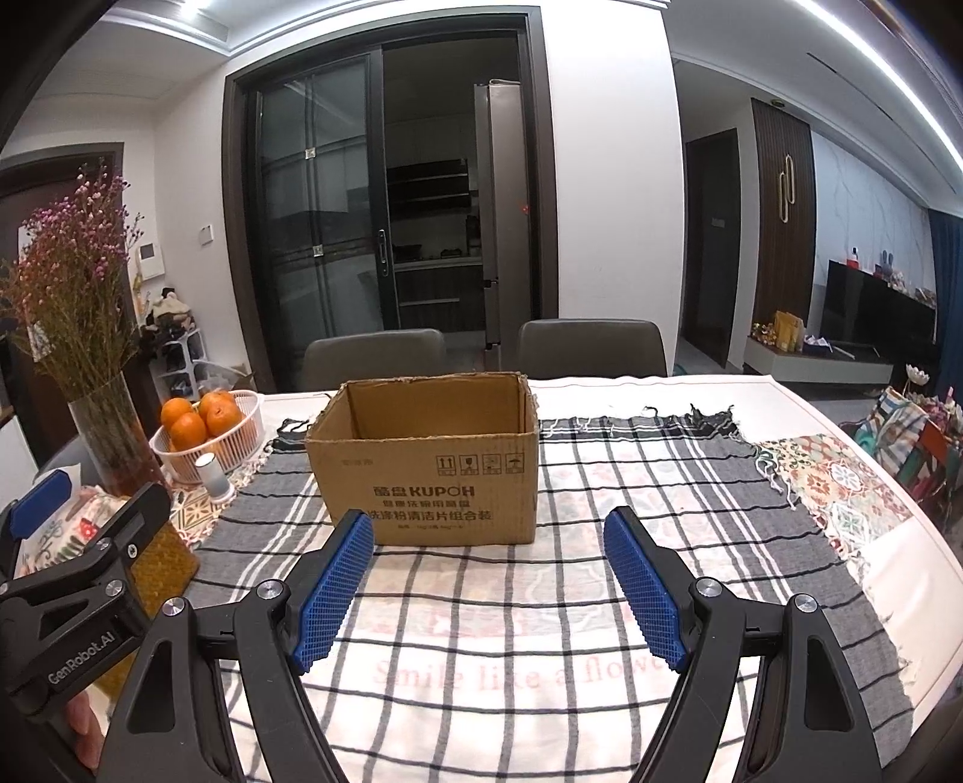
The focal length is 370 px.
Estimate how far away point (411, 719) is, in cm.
22.5
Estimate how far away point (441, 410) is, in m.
0.482
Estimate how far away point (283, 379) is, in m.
1.836
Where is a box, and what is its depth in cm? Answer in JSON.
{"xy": [431, 464], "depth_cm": 34.6}
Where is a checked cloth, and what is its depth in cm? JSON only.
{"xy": [566, 603], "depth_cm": 32.8}
